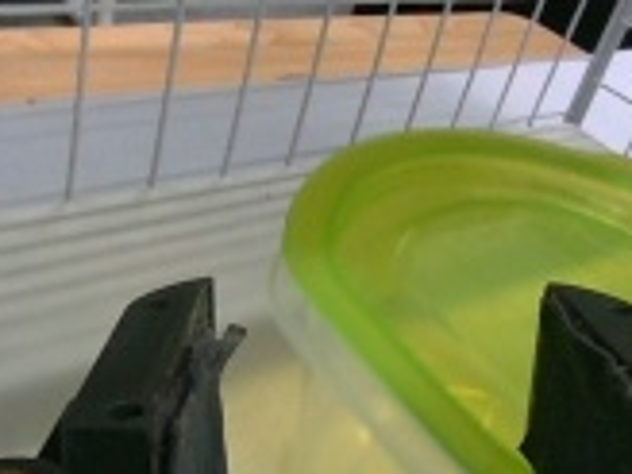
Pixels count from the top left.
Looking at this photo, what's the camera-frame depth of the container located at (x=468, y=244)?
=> Somewhere near 16.2 centimeters.
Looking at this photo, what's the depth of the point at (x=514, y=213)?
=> Somewhere near 17.1 centimeters.
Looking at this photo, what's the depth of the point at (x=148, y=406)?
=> Somewhere near 7.1 centimeters.
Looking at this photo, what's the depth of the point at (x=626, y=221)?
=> Somewhere near 17.8 centimeters.
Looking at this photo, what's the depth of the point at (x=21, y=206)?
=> Somewhere near 22.3 centimeters.
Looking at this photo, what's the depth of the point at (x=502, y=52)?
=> Somewhere near 46.8 centimeters.
